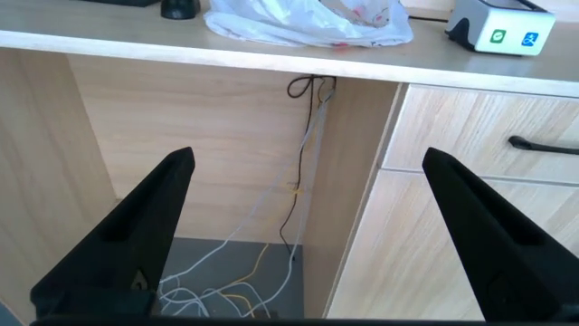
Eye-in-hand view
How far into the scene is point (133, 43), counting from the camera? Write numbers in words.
thirty-five centimetres
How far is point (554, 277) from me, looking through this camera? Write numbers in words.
seven centimetres
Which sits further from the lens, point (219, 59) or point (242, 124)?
point (242, 124)
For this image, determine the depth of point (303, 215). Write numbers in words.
one hundred eight centimetres
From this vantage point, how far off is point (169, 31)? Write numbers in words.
thirty-nine centimetres
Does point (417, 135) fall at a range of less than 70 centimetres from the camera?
yes
